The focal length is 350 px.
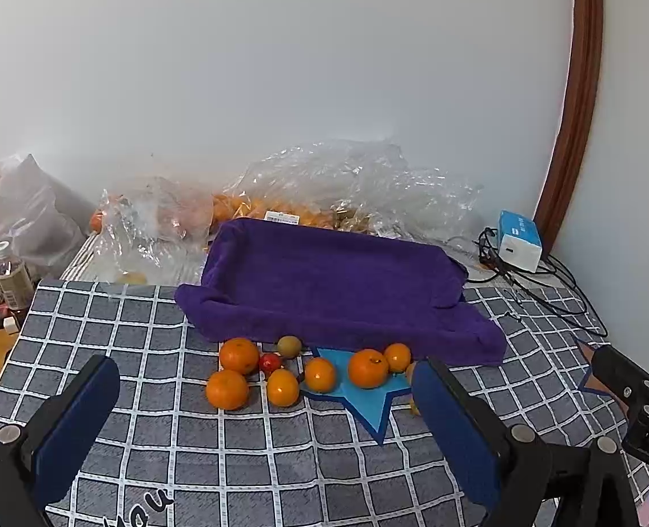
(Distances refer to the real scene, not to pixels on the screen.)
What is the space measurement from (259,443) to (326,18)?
0.615 metres

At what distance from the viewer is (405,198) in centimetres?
61.2

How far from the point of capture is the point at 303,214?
1.896 feet

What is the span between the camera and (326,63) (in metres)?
0.537

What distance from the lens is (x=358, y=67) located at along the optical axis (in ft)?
1.799

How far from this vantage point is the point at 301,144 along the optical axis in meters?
0.606

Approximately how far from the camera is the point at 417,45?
0.535m

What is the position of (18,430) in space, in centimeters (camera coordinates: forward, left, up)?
(5.1, 6.9, -4.0)

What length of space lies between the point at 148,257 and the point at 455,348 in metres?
0.415

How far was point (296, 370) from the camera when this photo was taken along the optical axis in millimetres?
357

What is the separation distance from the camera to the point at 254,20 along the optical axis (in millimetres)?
476

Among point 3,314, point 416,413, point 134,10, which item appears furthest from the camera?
point 3,314

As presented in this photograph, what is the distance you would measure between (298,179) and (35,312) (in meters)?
0.461

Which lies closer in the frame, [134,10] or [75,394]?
[75,394]

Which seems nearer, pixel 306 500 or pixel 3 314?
pixel 306 500

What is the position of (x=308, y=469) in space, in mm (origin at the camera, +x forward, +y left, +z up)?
(263, 7, -175)

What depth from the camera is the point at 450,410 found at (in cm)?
8.8

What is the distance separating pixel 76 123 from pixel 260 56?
374mm

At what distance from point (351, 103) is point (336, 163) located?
0.115 m

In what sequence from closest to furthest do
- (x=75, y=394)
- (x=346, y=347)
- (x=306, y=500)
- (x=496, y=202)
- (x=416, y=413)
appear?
1. (x=75, y=394)
2. (x=306, y=500)
3. (x=416, y=413)
4. (x=346, y=347)
5. (x=496, y=202)

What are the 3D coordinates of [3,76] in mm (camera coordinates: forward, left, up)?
(405, 625, 388)

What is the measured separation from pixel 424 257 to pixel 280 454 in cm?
38.1
